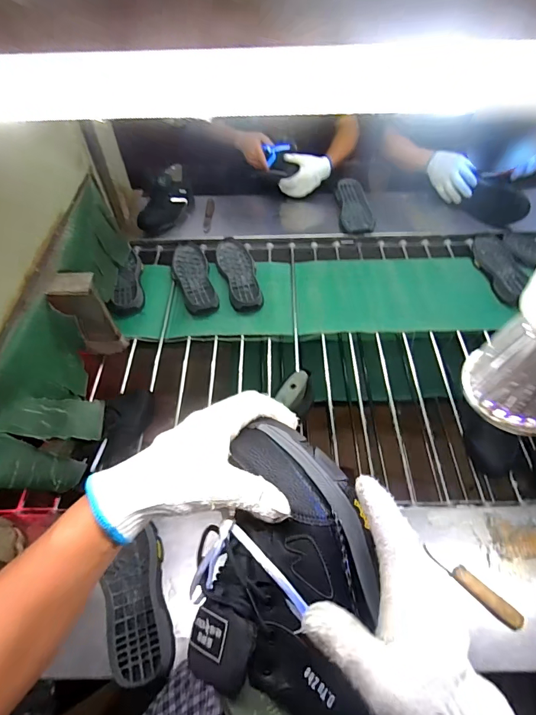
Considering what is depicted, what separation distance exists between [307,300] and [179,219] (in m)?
0.534

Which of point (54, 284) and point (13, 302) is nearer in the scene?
point (13, 302)

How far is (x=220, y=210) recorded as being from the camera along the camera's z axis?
52.70 inches

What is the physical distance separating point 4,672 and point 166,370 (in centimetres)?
71.5

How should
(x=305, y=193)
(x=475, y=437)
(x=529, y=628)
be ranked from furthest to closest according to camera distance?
1. (x=305, y=193)
2. (x=475, y=437)
3. (x=529, y=628)

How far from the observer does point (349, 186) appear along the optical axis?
1.285m

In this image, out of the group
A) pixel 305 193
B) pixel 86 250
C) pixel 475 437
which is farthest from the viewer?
pixel 305 193

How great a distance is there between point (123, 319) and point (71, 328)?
0.184m

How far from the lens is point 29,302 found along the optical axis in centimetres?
74.9

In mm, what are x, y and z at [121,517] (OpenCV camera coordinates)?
(-112, 122, 295)

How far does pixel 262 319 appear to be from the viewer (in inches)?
40.53

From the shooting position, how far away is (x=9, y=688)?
26.5 centimetres

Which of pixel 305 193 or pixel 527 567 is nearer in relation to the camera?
pixel 527 567

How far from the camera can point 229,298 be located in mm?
1063

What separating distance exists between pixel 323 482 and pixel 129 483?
156 mm

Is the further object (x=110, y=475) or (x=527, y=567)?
(x=527, y=567)

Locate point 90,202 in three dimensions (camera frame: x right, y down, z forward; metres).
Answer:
(-0.468, -0.407, 1.019)

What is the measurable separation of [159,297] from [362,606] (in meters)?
0.943

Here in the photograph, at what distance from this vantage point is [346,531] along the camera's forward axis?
0.314 m

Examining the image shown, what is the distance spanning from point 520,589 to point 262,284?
2.837ft

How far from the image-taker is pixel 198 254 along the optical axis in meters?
1.180

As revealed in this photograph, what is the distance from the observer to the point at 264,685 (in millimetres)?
279

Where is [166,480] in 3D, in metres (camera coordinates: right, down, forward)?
(-0.082, 0.099, 0.311)
